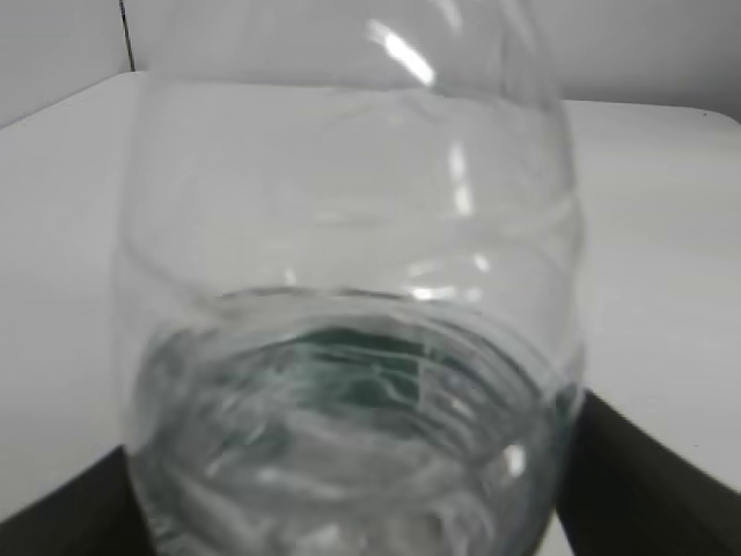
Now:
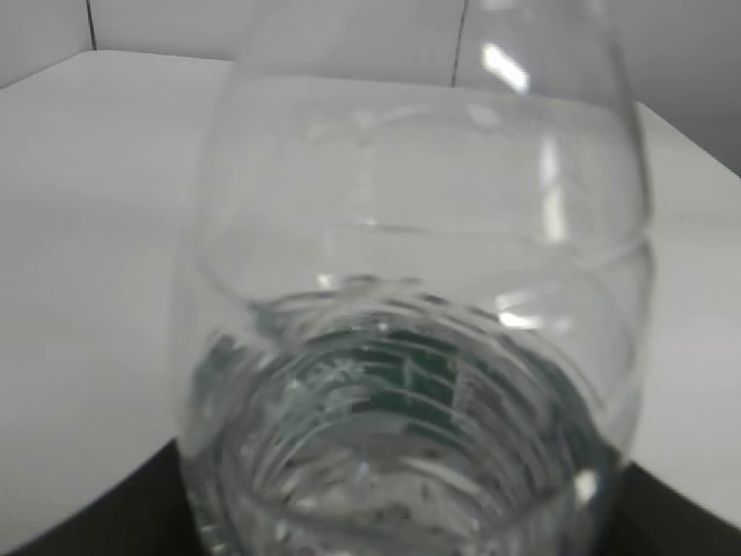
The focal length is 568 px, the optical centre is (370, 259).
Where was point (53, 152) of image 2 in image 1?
[61, 186]
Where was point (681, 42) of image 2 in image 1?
out of view
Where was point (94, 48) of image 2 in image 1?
[132, 69]
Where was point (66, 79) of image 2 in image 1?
[95, 104]
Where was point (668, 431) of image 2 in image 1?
out of view
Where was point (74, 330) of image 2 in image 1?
[23, 417]
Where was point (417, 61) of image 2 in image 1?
[464, 73]
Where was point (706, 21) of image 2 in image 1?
out of view
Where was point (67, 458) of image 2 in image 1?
out of view
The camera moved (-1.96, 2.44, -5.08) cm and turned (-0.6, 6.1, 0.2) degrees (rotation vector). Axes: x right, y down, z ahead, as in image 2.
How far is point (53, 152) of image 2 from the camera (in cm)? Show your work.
Match in image 1: (61, 186)
Lens distortion: small
With the camera's turn undone = (61, 186) rotated by (0.6, -6.1, -0.2) degrees = (-23, 176)
Parallax in x = -23 - 53 = -76 px
Pixels from centre = -23 - 370 = -393 px
Depth = (focal length * move right - pixels from centre * move ahead) / parallax = (568 * (-1.96) - (-393) * (-5.08)) / (-76) = (-1113.28 - 1996.44) / (-76) = -3109.72 / (-76) = 40.9 cm
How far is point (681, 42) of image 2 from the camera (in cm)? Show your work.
Match in image 1: out of view, so can't triangulate
Depth: about 60.3 cm
